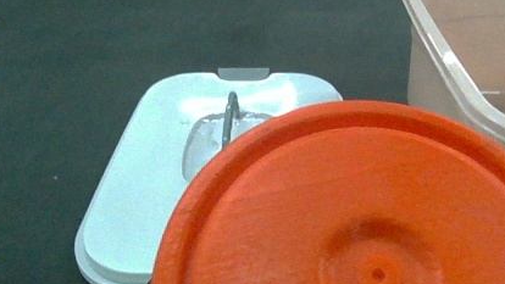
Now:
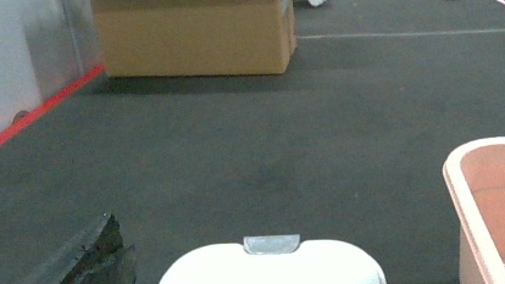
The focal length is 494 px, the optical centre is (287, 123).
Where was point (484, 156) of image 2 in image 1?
out of view
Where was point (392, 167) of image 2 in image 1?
[355, 33]
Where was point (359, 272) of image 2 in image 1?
[320, 94]
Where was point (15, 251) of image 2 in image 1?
[0, 78]
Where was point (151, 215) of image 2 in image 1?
[130, 57]
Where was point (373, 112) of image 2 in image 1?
out of view
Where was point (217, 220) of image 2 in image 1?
[193, 62]
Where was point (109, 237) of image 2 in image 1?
on the gripper
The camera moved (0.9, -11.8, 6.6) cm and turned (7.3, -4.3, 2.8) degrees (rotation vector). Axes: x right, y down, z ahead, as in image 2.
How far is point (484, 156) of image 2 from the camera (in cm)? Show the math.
Same point in image 1: out of view, so can't triangulate
Depth ≈ 46.3 cm
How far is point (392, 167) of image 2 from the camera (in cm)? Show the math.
Same point in image 1: (355, 33)
Lens distortion: small
With the camera's turn undone = (355, 33) rotated by (-7.3, 4.3, -2.8) degrees = (389, 92)
Disparity in y = 92 - 167 = -75 px
Pixels from centre = 92 - 123 = -31 px
Depth = (focal length * move down - pixels from centre * move ahead) / disparity = (494 * (-11.8) - (-31) * 6.6) / (-75) = (-5829.2 - (-204.6)) / (-75) = -5624.6 / (-75) = 75.0 cm
